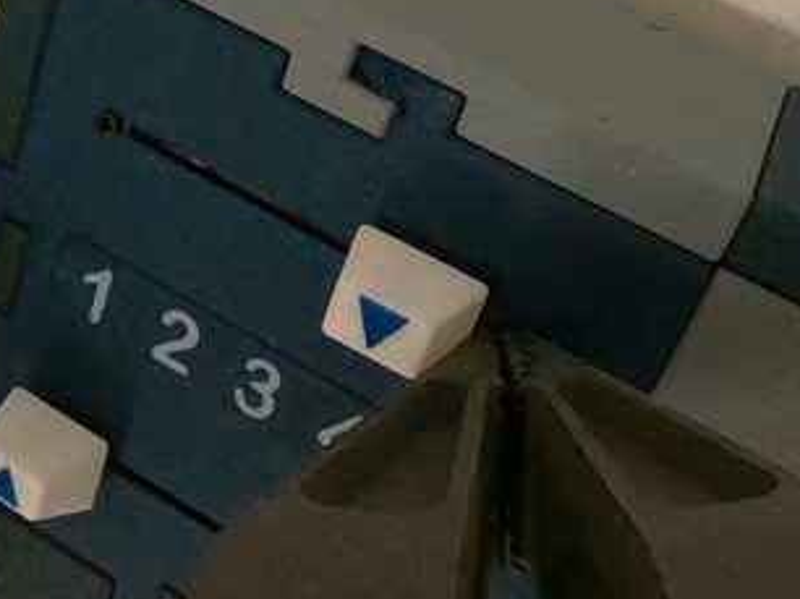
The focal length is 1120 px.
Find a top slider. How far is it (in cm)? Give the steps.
Location: (403, 302)
Edge pixels: (374, 363), (427, 255)
Size in the image = √((427 − 374)² + (363 − 255)²) = 120 px
True size ≈ 1.6 cm
Distance from the camera = focal length × true size / size in the image = 1120 × 1.6 / 120 = 14.9 cm
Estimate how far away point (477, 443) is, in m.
0.103
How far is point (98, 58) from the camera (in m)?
0.161
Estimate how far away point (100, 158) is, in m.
0.165
